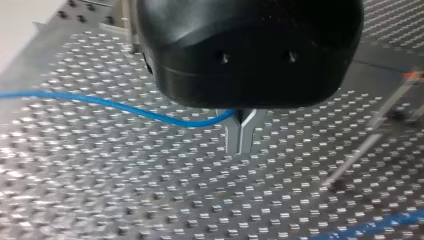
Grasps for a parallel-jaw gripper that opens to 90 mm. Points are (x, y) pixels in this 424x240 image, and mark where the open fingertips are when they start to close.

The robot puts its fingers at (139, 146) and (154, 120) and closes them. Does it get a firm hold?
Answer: No

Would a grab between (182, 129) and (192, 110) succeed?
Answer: No

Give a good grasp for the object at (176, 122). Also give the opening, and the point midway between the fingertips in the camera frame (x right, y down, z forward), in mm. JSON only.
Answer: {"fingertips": [[112, 117], [123, 99]], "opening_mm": 28, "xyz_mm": [-114, -25, 359]}

